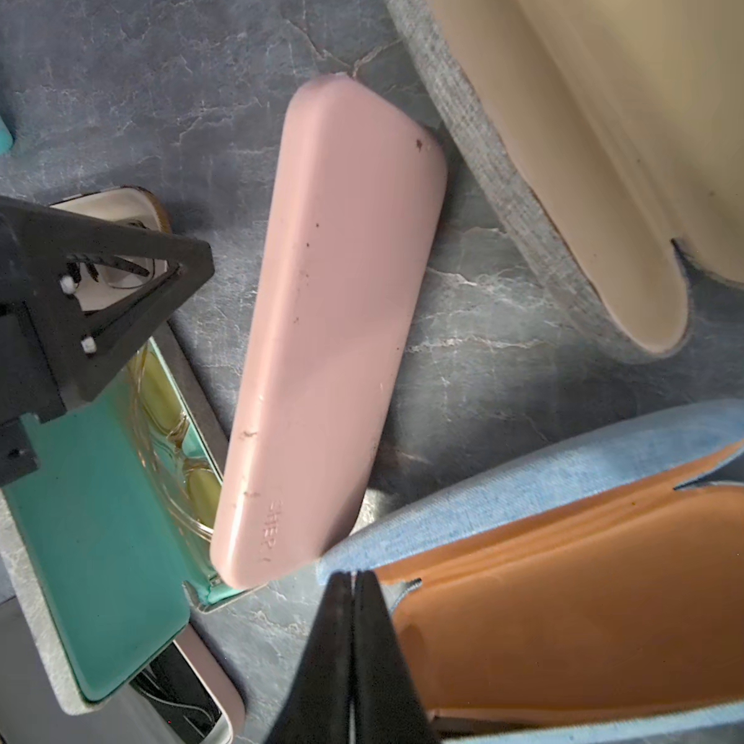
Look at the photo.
Euclidean the grey case at x=472, y=128–the blue case at x=555, y=467 - 3.9 inches
distance from camera to the pink case at x=329, y=322 - 5.7 inches
the pink case at x=329, y=322 maximum length - 6.4 inches
lens-to-grey case at x=472, y=128 distance - 4.9 inches
the blue case at x=555, y=467 distance from lens - 4.9 inches
